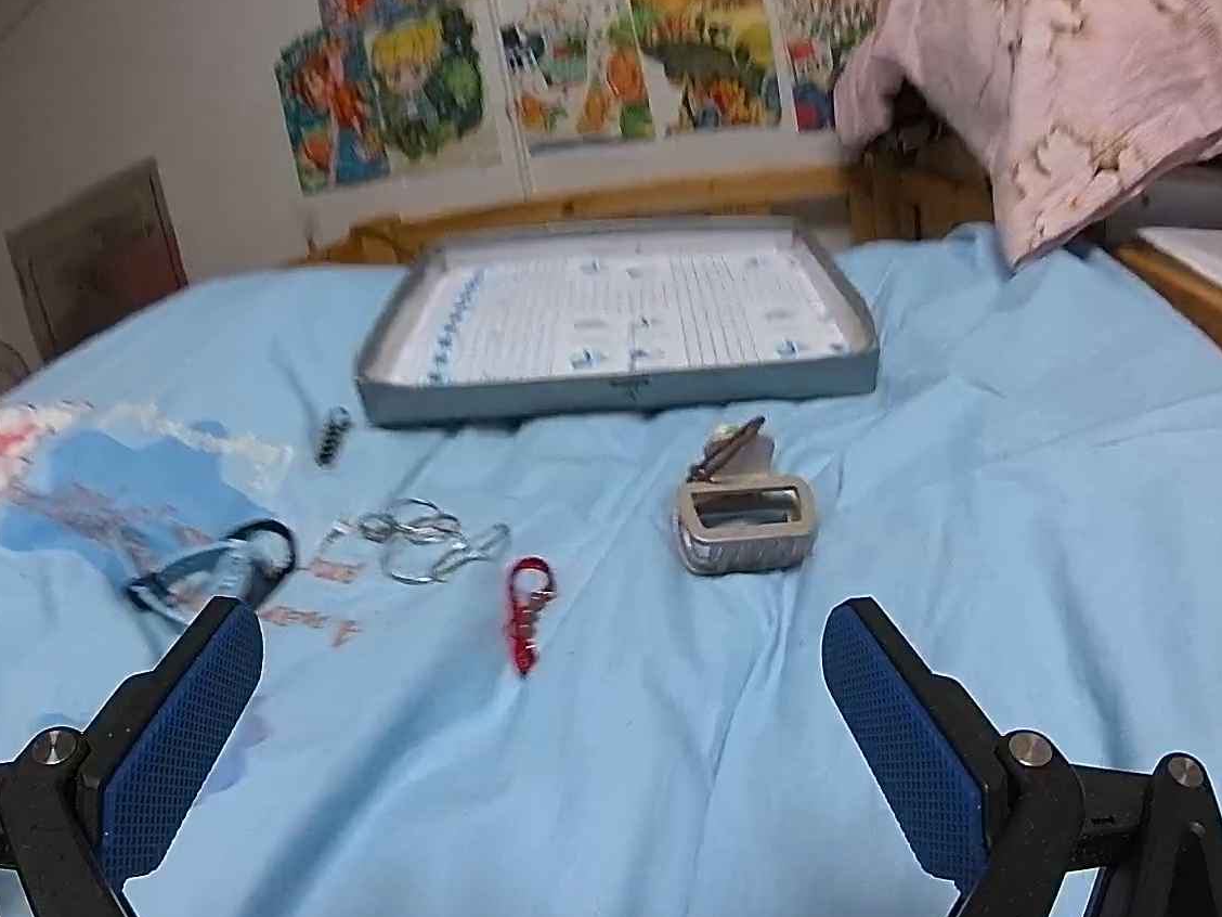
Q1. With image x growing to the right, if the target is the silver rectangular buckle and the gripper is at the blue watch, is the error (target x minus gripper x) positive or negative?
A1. positive

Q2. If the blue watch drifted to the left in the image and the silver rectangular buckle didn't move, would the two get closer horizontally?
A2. no

